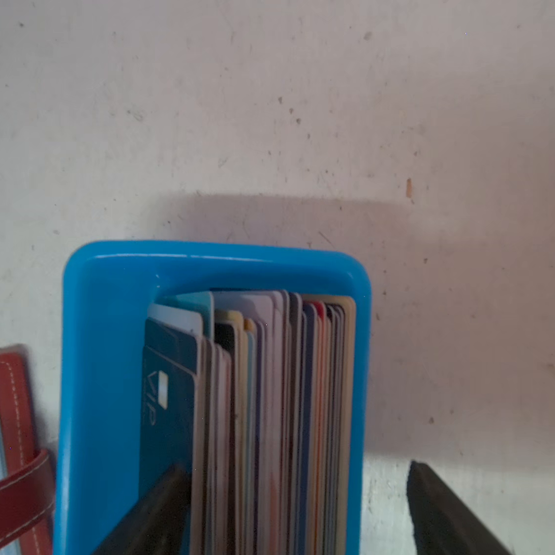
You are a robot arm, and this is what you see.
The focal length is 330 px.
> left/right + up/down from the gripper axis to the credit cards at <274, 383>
left: 0.004 metres / up: 0.023 metres
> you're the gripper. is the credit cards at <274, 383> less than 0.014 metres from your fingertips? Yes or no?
no
